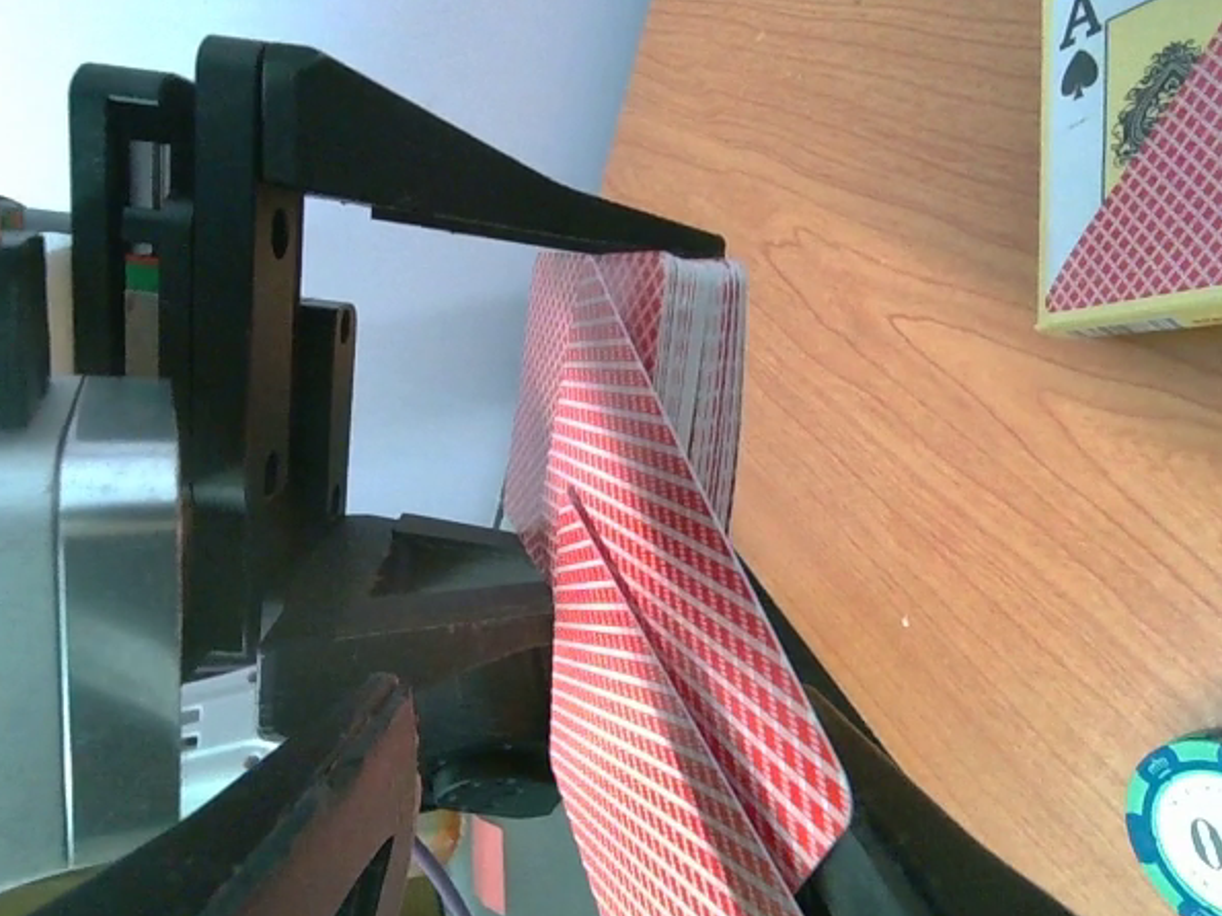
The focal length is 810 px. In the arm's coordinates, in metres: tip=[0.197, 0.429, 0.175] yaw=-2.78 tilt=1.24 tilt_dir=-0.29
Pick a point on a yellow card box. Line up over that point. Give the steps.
Yellow card box: pixel (1130, 19)
Where the gripper would land: (595, 725)
Gap right in the picture ≈ -0.013 m, after correcting for the viewing angle (in raw pixels, the point is right of the landing spot)
Gap up in the picture ≈ 0.144 m
Picture right, in the arm's axes = (cos(yaw), sin(yaw)) = (cos(-2.78), sin(-2.78)) = (-0.935, -0.354)
Picture up, in the arm's axes = (-sin(yaw), cos(yaw)) = (0.354, -0.935)
Move = gap right × picture right + gap up × picture up = -0.013 × (-0.935, -0.354) + 0.144 × (0.354, -0.935) = (0.063, -0.130) m
New position = tip + move = (0.197, 0.429) + (0.063, -0.130) = (0.260, 0.299) m
Length of the move = √(0.063² + (-0.130)²) = 0.144 m
Lined up before the move (within 0.02 m)? 0.144 ≥ 0.02, so no
